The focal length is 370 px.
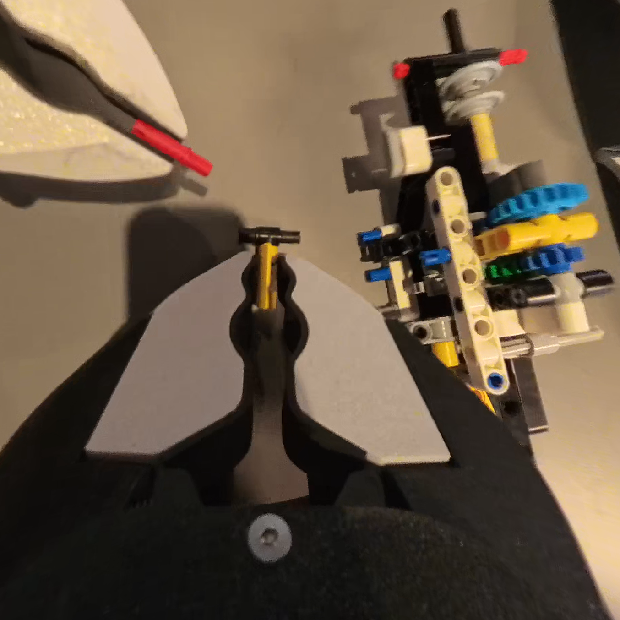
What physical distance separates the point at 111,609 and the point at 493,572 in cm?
4.7

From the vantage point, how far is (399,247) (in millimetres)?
141

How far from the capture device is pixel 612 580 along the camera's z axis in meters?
0.164

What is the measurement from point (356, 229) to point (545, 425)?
0.100m

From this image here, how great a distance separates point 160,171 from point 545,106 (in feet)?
0.562

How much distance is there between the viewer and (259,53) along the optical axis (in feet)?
0.499

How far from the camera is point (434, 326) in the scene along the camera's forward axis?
12.7 cm

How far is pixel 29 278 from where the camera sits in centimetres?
13.5

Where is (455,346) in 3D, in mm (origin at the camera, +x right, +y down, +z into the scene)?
(46, 10, 128)

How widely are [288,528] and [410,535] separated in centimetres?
1.7

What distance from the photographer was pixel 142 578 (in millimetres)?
47

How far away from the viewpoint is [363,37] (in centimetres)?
15.9

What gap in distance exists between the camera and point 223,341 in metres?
0.086

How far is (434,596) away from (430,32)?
201 millimetres

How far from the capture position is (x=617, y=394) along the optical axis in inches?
6.65

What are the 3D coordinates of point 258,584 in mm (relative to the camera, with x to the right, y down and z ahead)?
(-7, 33, 48)
